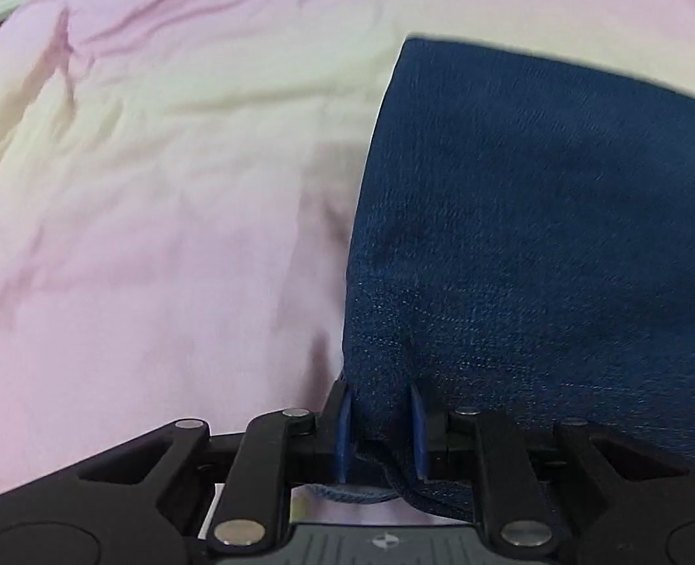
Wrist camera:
How far back from the lens is point <52, 444>? In cm, please. -> 18.6
Point <113, 299> is how far from point <127, 261>? In cm, please. -> 2.4
Could you estimate how far point <167, 194> is from the camera? In cm, please. -> 26.7
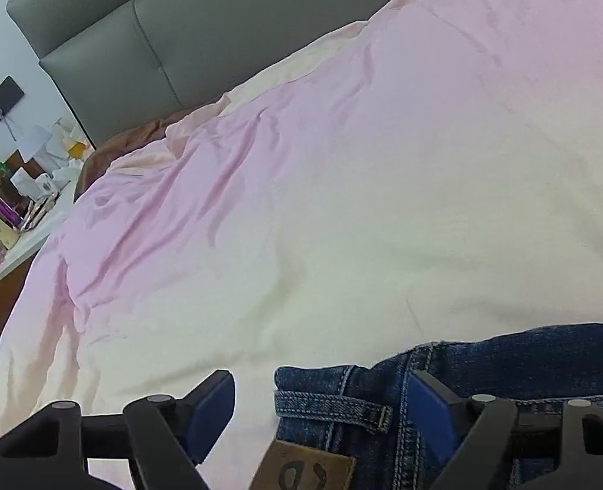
How far back from the lens is point <526, 1>? In cm, please. -> 39.1
Point <98, 206> is how far from point <192, 284>? In cm, please. -> 28.8
Could you estimate how far point <546, 297> is from the camera? In cm, please. -> 21.0
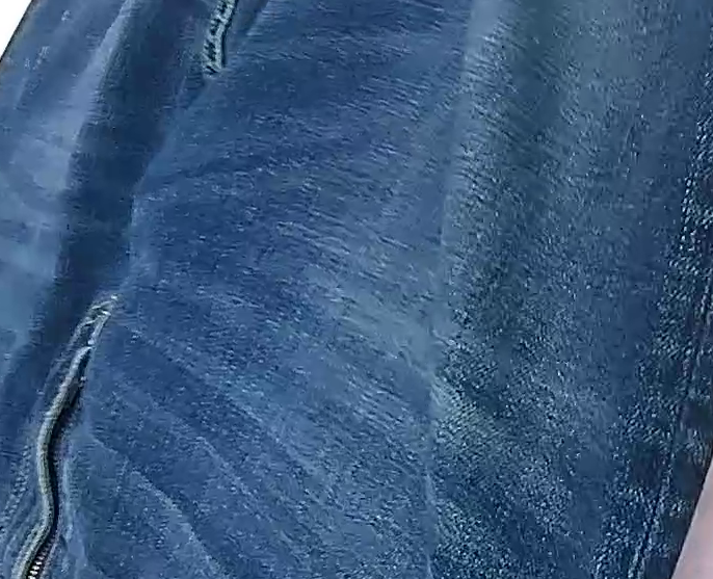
How far back from the lens is point <390, 553>? In cm, please. -> 18.6
Point <10, 340> is how far from point <390, 568>? In cm, please. -> 20.9
Could you estimate how far point <10, 340> is from the camera? In cm, please. -> 31.0
